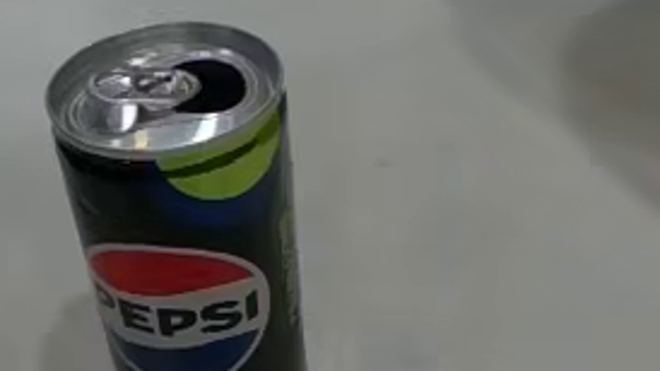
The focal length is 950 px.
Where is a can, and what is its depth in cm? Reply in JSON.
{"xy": [174, 169], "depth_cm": 19.0}
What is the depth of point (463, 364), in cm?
26.6
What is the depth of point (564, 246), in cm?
30.0
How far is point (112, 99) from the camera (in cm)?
20.4
